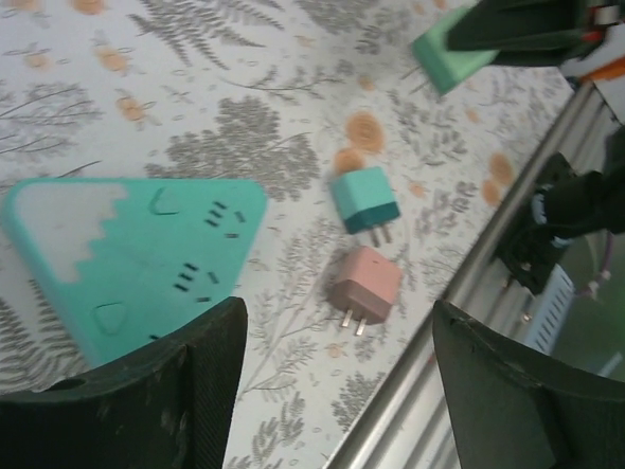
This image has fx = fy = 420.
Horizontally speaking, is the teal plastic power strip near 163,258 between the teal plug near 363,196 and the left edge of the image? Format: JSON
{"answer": "yes"}
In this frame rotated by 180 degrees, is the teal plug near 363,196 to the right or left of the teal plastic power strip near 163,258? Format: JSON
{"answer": "left"}
